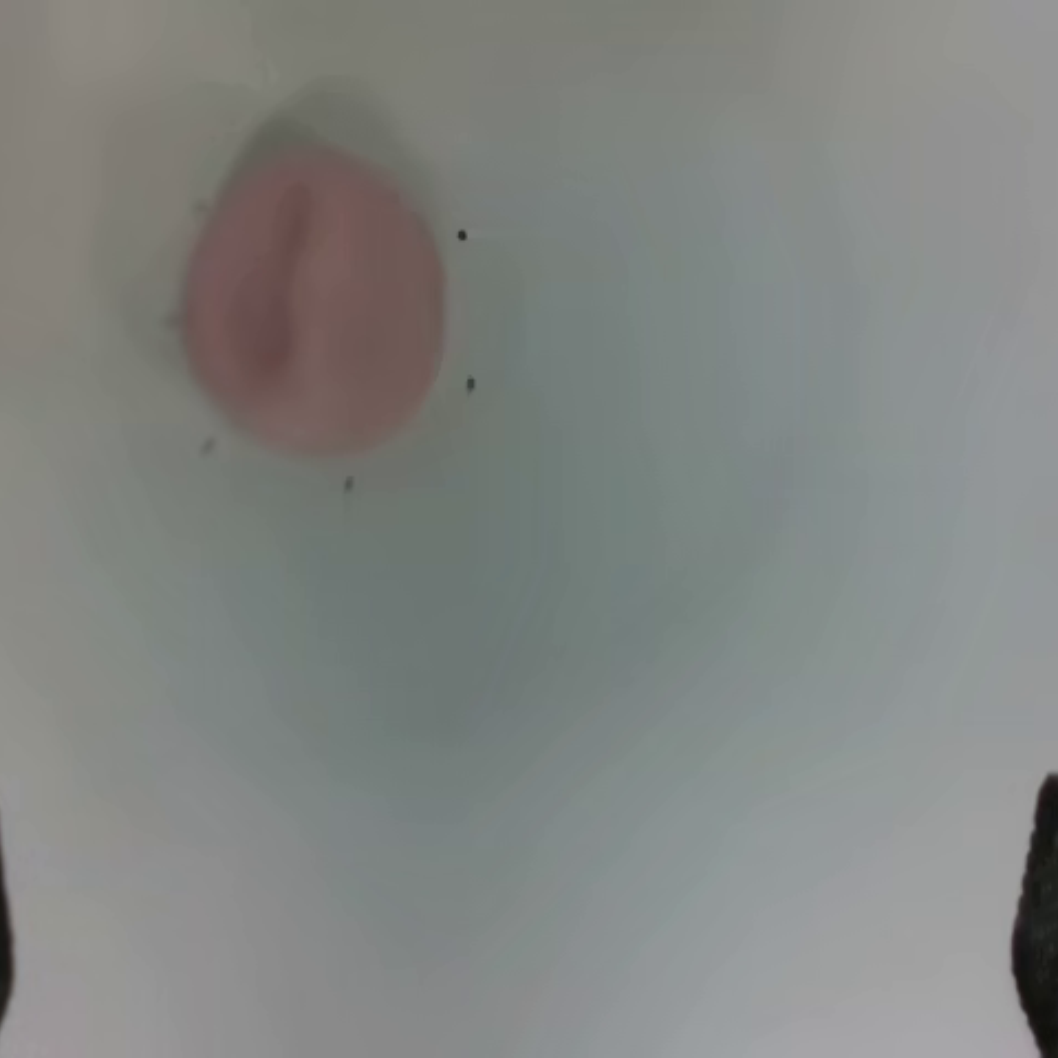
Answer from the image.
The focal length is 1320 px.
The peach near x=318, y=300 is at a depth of 32cm.
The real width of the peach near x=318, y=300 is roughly 7cm.
